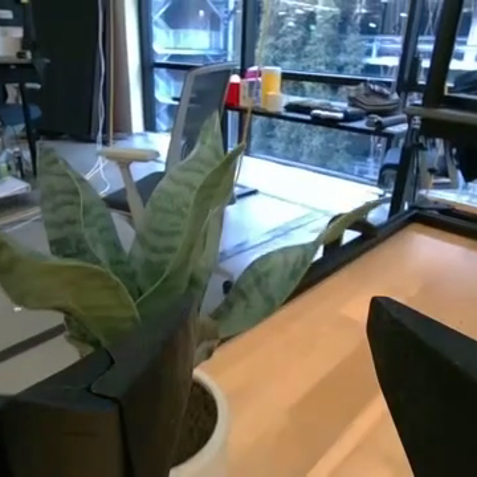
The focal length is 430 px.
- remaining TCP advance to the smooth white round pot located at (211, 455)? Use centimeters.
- 8.2 cm
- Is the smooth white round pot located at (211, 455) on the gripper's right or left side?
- left
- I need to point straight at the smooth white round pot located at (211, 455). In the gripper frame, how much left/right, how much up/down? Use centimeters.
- left by 2.4 cm, down by 13.2 cm
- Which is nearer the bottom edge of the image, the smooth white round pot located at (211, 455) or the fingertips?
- the smooth white round pot located at (211, 455)
